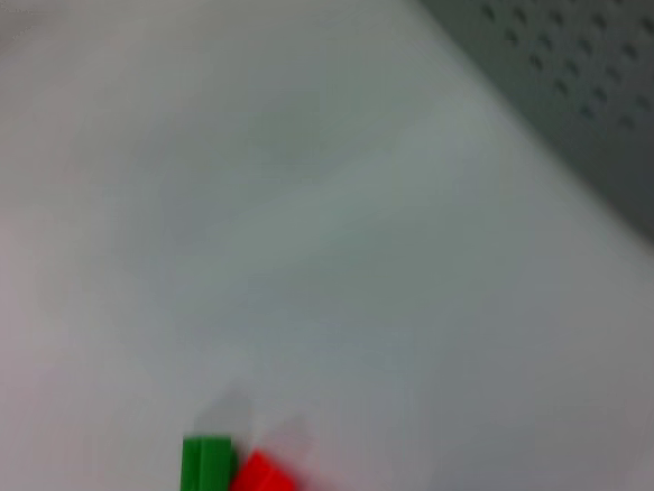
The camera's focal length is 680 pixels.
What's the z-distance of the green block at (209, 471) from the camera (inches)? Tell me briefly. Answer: Estimated at 7.8 inches.
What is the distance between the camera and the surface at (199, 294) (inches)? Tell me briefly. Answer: Roughly 8.9 inches from the viewpoint.
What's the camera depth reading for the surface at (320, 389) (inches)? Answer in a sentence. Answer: I'd say 8.5 inches.
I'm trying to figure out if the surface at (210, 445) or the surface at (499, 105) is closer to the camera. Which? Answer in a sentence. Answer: The nearer one is the surface at (210, 445).
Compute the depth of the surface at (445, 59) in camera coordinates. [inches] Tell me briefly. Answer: Maybe 9.5 inches.
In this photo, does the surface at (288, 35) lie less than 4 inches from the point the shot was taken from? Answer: No
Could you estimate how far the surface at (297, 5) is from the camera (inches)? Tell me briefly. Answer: 9.8 inches.
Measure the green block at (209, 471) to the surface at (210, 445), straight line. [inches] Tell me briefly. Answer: 0.3 inches
